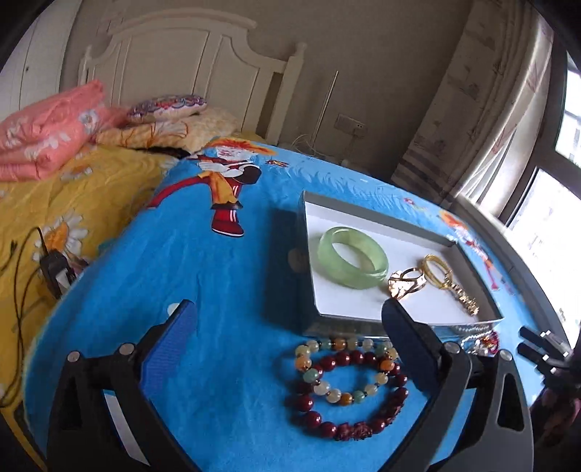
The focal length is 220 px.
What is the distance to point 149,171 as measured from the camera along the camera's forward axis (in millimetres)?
565

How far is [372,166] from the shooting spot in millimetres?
1187

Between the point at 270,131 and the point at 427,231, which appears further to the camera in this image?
the point at 270,131

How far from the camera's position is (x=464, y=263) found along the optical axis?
0.288m

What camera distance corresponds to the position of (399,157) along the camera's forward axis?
1141 mm

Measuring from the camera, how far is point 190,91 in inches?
36.06

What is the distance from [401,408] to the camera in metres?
0.117

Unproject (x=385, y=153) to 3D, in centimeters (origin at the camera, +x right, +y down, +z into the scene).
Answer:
(54.6, -49.0, 113.5)

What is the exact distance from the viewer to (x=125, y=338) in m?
0.107

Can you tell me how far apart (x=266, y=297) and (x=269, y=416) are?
93 millimetres

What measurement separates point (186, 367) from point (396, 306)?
0.409 feet

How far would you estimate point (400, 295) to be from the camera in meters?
0.207

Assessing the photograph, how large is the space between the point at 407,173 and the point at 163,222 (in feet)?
3.329

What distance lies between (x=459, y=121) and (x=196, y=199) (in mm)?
1072

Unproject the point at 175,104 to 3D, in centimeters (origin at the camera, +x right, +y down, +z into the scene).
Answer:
(-45.8, -54.2, 69.5)

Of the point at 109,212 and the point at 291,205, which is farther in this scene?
the point at 109,212

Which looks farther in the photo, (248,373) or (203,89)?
(203,89)
